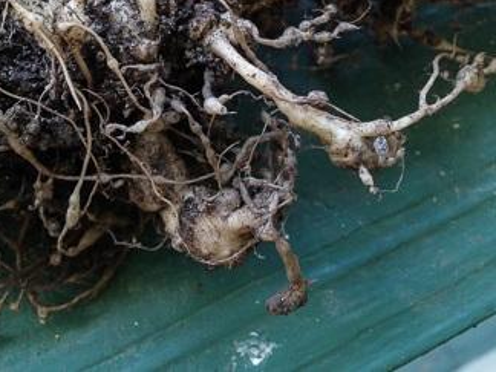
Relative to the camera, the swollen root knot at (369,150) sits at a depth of 32 cm.
